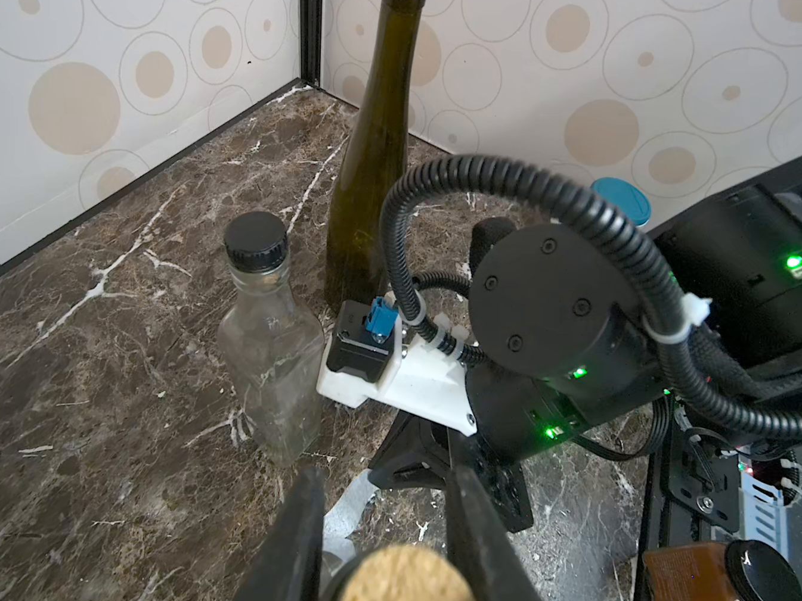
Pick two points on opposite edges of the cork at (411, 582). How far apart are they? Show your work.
True size ~ 1.9 cm
Opposite edges: (344, 582), (467, 582)
Apparent size = 467 - 344 = 123 px
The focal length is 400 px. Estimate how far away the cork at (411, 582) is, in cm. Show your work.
Depth = focal length * true size / apparent size = 400 * 1.9 / 123 = 6.2 cm
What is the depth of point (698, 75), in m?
0.523
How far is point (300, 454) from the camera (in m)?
0.374
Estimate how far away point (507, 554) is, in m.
0.064
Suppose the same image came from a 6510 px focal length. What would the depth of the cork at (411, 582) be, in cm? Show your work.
Depth = focal length * true size / apparent size = 6510 * 1.9 / 123 = 100.6 cm
